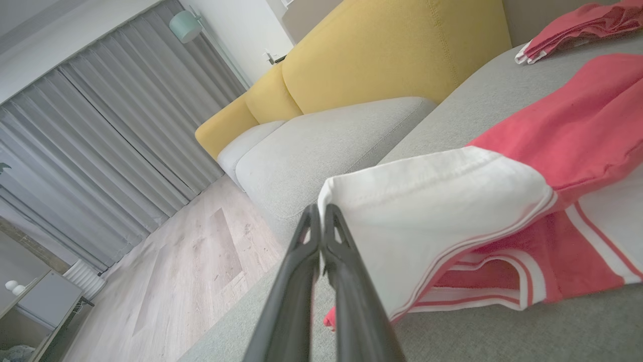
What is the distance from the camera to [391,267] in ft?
0.392

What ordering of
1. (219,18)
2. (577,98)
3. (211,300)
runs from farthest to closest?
(219,18) > (211,300) > (577,98)

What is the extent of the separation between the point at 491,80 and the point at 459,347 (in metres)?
0.471

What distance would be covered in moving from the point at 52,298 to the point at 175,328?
1617 millimetres

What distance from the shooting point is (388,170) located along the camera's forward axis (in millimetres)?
116

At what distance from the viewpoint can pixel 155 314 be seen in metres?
1.324

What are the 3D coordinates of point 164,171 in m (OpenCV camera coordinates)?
(-2.015, -0.251, 3.101)

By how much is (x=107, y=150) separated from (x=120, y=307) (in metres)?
2.029

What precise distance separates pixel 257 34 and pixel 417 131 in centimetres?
203.3

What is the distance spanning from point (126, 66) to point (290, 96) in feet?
8.157

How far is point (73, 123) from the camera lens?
2609 mm

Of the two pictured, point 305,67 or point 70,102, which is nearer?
point 305,67

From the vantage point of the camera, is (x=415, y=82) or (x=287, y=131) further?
(x=287, y=131)

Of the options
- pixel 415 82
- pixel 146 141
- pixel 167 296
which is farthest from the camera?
pixel 146 141

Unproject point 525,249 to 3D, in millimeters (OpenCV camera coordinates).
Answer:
(144, 41, 168)

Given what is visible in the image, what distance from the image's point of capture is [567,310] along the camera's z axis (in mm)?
148

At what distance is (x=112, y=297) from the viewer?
199.6cm

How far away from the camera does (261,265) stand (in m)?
1.118

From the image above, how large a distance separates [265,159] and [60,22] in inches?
129.10

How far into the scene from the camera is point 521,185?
0.122 metres

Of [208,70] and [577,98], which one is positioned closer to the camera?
[577,98]

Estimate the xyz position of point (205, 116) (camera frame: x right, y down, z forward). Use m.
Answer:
(-1.522, -0.977, 3.191)

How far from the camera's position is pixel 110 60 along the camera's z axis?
2657 mm
